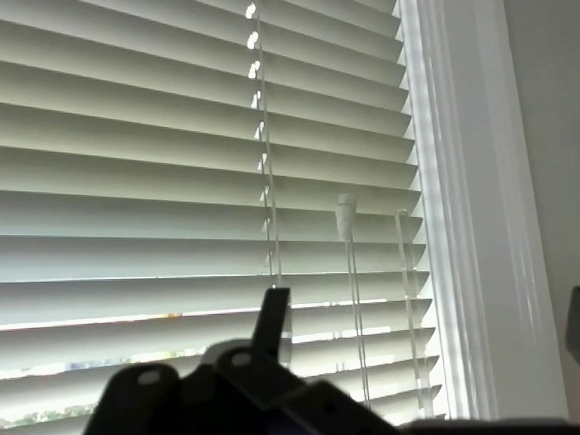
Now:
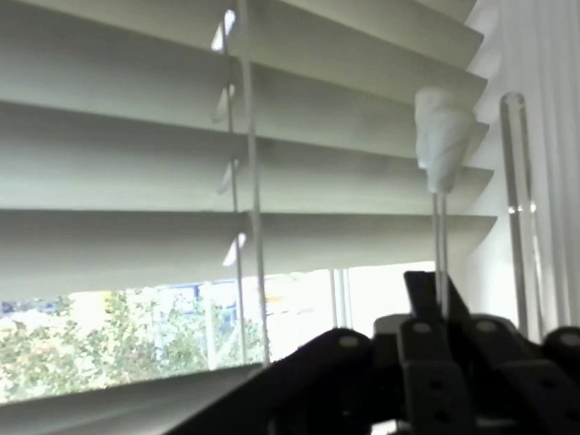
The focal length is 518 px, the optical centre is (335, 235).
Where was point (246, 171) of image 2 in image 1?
[275, 256]
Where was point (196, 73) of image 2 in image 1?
[252, 216]
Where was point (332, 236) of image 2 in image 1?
[319, 286]
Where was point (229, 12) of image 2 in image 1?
[266, 187]
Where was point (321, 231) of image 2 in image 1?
[313, 283]
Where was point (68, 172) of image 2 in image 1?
[204, 262]
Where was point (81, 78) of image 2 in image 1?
[209, 225]
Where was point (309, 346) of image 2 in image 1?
on the gripper
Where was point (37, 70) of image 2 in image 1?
[194, 224]
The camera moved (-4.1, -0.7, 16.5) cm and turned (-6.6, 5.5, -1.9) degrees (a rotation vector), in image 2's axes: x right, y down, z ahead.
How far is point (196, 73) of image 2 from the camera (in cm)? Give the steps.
Match in image 1: (252, 216)
Lens distortion: small
Without the rotation = (252, 216) rotated by (6.6, -5.5, 1.9) degrees = (200, 151)
Disparity in y = 151 - 73 = 78 px
Pixels from centre = 151 - 235 = -84 px
Depth = (focal length * move down - pixels from centre * move ahead) / disparity = (518 * (-0.7) - (-84) * 16.5) / 78 = (-362.6 - (-1386)) / 78 = 1023.4 / 78 = 13.1 cm
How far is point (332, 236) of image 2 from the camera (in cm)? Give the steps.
Match in image 1: (319, 286)
Lens distortion: small
Without the rotation = (319, 286) rotated by (6.6, -5.5, 1.9) degrees = (268, 225)
Disparity in x = 268 - 332 = -64 px
Pixels from centre = 268 - 335 = -67 px
Depth = (focal length * move right - pixels from centre * move ahead) / disparity = (518 * (-4.1) - (-67) * 16.5) / (-64) = (-2123.8 - (-1105.5)) / (-64) = -1018.3 / (-64) = 15.9 cm
